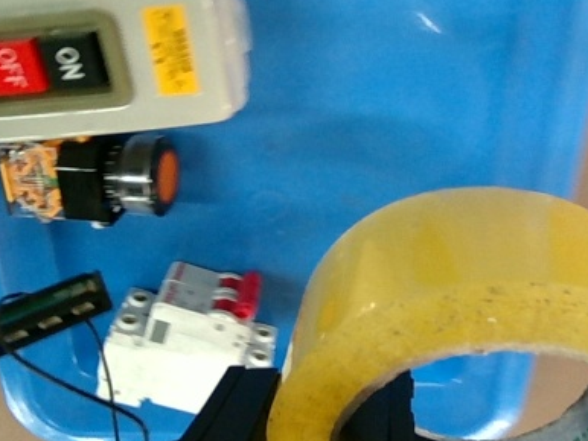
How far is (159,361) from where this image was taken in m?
0.285

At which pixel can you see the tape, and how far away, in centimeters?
(509, 276), 10.9 centimeters

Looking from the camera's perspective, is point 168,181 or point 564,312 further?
point 168,181

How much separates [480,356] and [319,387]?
0.208 meters

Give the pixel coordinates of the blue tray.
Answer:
(494,47)

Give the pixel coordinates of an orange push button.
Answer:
[136,174]

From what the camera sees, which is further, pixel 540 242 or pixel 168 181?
pixel 168 181

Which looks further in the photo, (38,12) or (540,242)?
(38,12)

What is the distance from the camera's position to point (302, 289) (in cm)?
30.0

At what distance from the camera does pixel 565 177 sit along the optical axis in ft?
0.769

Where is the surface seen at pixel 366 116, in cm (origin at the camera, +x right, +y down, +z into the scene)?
(3.2, -4.5, 25.3)

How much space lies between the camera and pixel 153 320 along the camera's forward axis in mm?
276

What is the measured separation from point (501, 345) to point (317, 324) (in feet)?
0.128

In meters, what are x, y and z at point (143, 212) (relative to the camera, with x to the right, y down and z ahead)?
(-0.061, -0.004, 0.250)

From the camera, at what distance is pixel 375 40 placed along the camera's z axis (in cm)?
23.6

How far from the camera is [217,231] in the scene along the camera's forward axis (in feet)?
0.942

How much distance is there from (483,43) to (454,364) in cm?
17.2

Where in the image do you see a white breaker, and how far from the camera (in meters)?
(182, 338), 0.279 meters

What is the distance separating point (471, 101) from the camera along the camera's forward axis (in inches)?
9.67

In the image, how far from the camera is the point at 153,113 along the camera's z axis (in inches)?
8.18

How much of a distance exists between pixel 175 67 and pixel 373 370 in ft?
0.415
